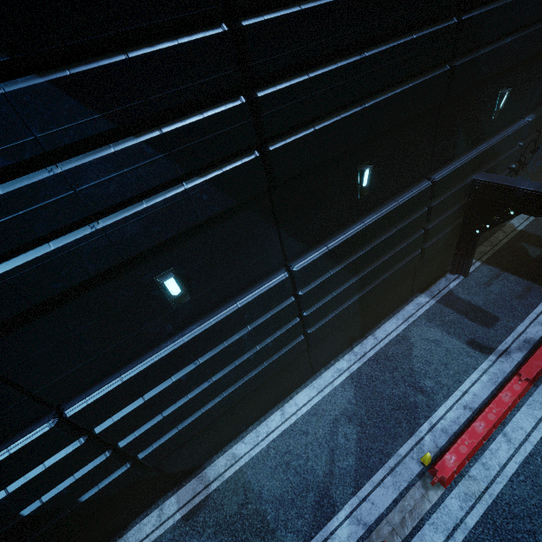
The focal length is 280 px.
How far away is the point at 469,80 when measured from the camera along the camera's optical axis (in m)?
7.88

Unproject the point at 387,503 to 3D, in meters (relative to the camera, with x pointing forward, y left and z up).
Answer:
(7.94, -3.37, -6.73)

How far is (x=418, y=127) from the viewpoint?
7.91 meters

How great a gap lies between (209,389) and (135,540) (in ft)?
18.9

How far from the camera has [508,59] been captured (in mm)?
8428

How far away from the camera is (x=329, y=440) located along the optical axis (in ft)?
31.0

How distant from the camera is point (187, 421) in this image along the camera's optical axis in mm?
7897

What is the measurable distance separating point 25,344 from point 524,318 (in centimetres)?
1581

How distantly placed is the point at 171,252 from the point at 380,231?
254 inches

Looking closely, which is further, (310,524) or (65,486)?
(310,524)

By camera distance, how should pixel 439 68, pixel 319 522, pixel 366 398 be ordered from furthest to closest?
pixel 366 398 → pixel 319 522 → pixel 439 68

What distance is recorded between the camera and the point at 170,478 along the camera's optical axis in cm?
909

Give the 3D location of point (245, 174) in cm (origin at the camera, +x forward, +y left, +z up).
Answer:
(541, 50, 188)

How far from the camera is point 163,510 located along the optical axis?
9008 mm

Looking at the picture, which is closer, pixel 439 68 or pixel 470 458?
pixel 439 68

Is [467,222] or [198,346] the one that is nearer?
[198,346]

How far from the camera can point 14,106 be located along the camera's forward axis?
11.1 feet

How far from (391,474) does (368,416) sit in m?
1.73

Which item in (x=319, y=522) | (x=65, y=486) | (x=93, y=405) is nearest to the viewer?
(x=93, y=405)

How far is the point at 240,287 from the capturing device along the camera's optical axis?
693cm

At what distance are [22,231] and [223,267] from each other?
348 cm

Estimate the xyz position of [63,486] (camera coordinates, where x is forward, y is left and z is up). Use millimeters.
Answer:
(6465, 4860, -5046)

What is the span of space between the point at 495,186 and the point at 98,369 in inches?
535
